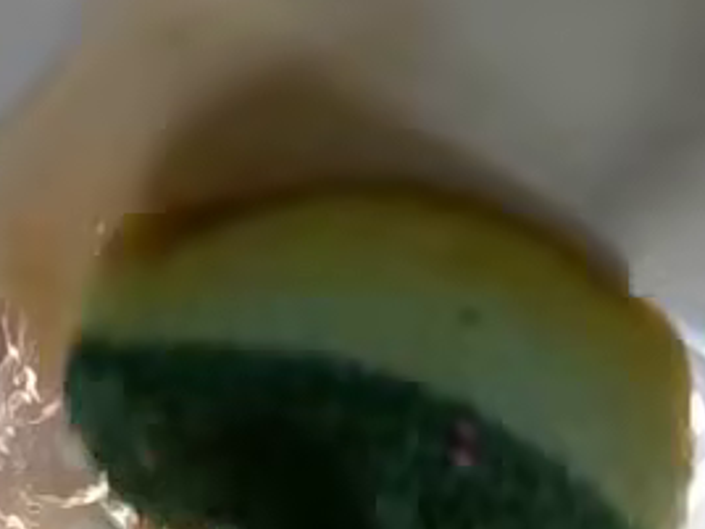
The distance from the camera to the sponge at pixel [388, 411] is 78 millimetres.
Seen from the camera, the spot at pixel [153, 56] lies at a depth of 75 millimetres.
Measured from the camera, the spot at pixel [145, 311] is 82 millimetres away.
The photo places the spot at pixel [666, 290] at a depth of 93 millimetres.
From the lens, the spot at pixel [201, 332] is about 79 millimetres away.
